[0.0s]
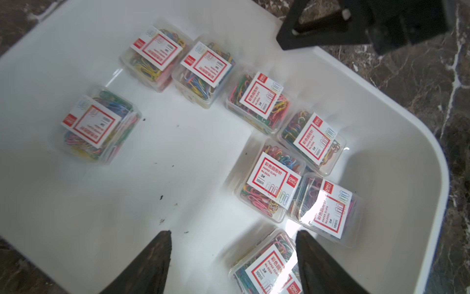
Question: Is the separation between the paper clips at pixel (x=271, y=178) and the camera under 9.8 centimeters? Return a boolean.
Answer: false

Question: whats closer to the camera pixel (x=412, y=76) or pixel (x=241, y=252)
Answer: It's pixel (x=241, y=252).

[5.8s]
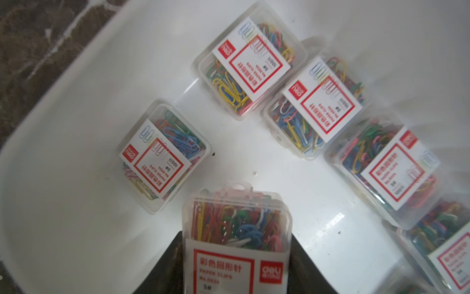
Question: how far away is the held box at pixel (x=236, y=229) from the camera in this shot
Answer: The camera is 7 centimeters from the held box at pixel (x=236, y=229).

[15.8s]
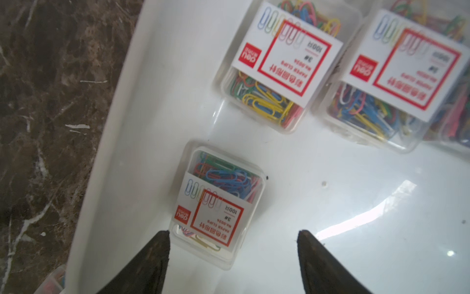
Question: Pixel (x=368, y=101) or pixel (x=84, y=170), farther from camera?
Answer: The more distant is pixel (x=84, y=170).

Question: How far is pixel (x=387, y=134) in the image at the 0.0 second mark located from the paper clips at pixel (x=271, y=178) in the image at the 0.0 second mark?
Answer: Straight line: 13 centimeters.

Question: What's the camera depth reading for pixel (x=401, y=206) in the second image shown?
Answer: Its depth is about 12 centimeters.

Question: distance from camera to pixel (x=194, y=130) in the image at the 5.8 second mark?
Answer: About 13 centimeters.

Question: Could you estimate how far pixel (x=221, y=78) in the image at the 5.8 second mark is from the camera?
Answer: Roughly 12 centimeters from the viewpoint.

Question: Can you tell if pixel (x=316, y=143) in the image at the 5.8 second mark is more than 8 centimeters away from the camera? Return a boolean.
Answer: true

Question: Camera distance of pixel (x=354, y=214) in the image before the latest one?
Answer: It's about 14 centimeters away.

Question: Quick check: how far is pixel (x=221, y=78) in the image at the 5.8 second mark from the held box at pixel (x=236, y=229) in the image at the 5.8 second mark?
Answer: Somewhere around 10 centimeters.

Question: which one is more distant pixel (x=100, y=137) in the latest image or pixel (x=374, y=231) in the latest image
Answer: Pixel (x=100, y=137) in the latest image.

